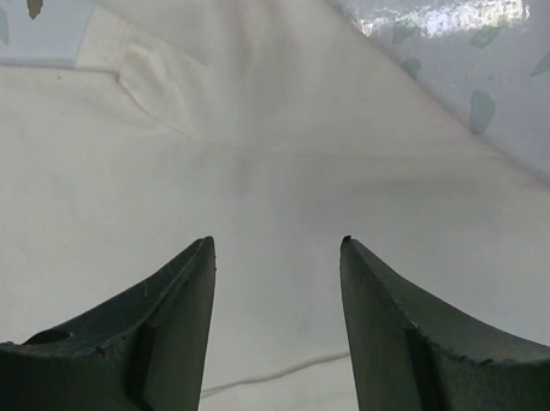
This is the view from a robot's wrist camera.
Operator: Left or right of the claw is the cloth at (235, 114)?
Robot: left
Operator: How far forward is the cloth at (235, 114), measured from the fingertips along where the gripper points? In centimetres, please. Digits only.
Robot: 7.8
